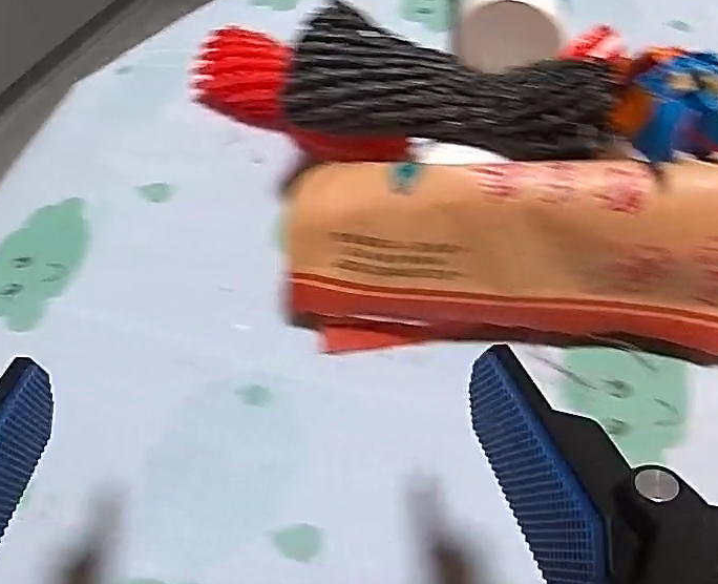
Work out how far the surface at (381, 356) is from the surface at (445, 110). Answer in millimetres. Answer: 83 mm
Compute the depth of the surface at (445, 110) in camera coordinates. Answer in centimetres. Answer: 21.0 cm
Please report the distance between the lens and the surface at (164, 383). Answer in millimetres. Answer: 201 mm
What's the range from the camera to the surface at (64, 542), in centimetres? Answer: 16.3 cm
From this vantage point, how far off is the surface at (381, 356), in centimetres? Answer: 20.7 cm
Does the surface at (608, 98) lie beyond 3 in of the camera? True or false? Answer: True
